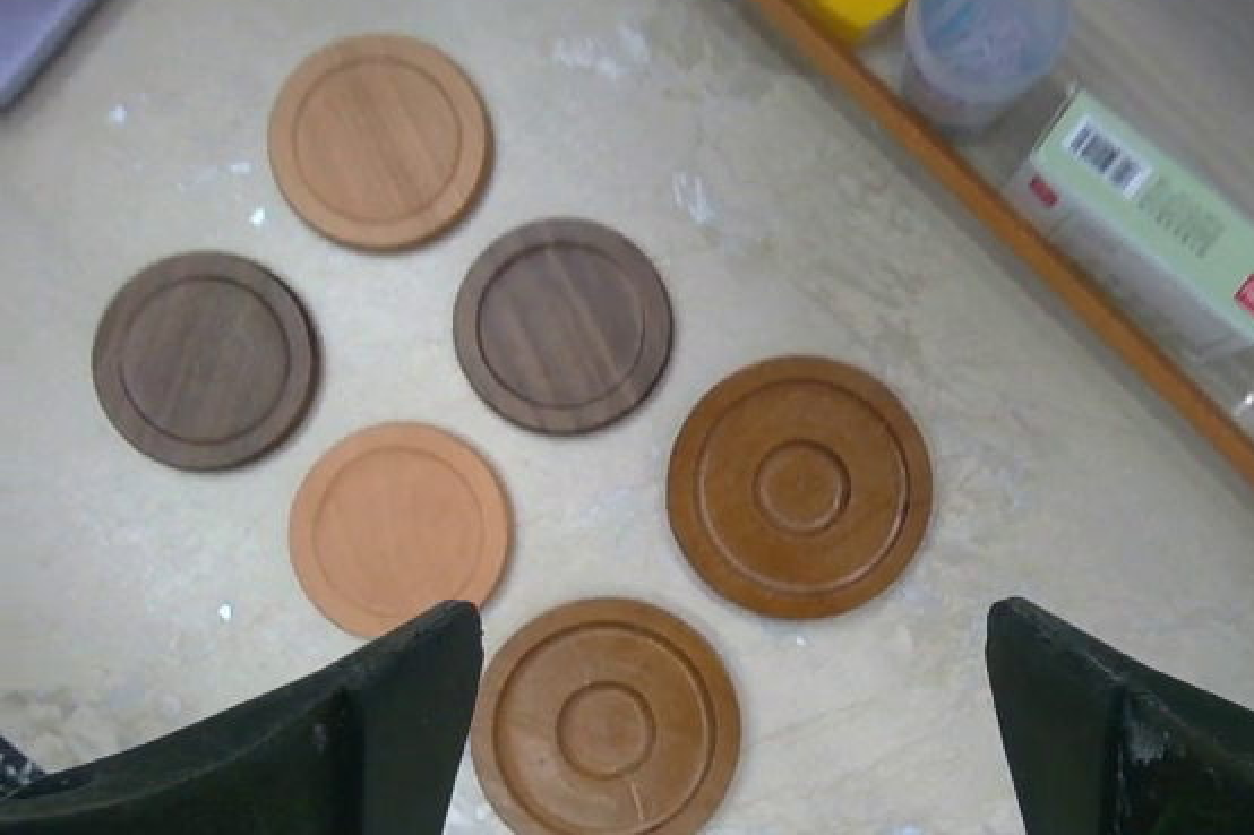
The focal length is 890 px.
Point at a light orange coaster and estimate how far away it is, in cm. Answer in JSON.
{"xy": [399, 514], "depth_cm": 36.3}
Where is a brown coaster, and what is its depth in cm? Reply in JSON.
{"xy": [605, 725], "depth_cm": 36.6}
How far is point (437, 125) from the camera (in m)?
0.366
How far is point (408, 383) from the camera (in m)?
0.370
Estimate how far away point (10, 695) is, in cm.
36.1
